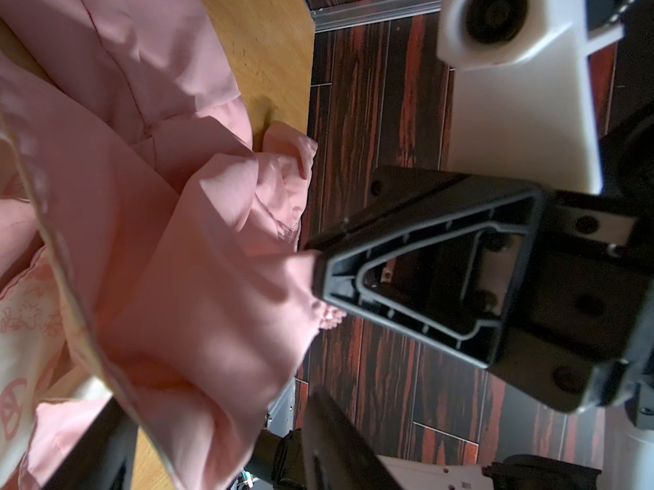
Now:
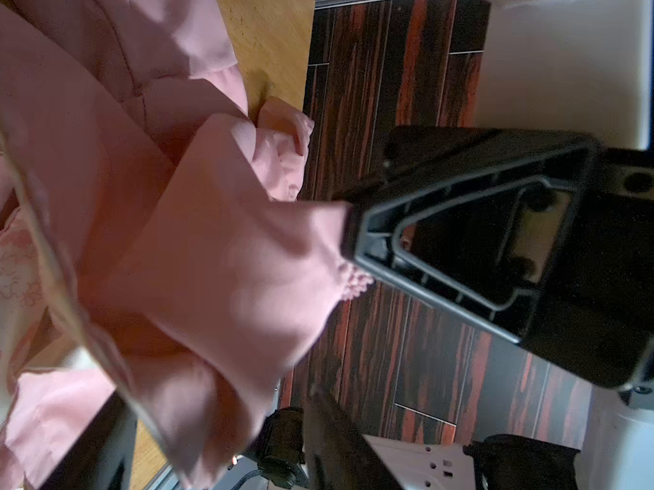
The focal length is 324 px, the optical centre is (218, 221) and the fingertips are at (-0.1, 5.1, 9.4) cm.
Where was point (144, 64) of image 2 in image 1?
[153, 107]
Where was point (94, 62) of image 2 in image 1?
[108, 111]
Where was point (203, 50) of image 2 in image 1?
[208, 87]
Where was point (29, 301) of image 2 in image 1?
[51, 331]
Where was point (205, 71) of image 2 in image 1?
[210, 106]
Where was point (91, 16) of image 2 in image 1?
[105, 68]
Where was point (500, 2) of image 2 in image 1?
[458, 66]
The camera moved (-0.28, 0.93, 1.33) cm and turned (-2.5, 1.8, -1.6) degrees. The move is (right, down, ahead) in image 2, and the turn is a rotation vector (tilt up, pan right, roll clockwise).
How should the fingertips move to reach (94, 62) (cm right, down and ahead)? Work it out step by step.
Same point in image 1: (108, 111)
Lens distortion: small, but non-square pixels can throw off triangulation
Estimated depth: about 21.1 cm
Right of the camera: about -8.1 cm
Down from the camera: about -9.7 cm
From the fingertips = (right, down, depth) - fingertips = (-8.1, -9.7, 21.1) - (-0.1, 5.1, 9.4) = (-8.0, -14.8, 11.7) cm
Between the fingers? no
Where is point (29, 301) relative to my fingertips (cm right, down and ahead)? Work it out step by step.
Same point in image 1: (51, 331)
Lens distortion: small, but non-square pixels can throw off triangulation
Estimated depth: about 19.1 cm
Right of the camera: about -11.2 cm
Down from the camera: about 4.4 cm
From the fingertips = (right, down, depth) - fingertips = (-11.2, 4.4, 19.1) - (-0.1, 5.1, 9.4) = (-11.1, -0.7, 9.7) cm
Between the fingers? no
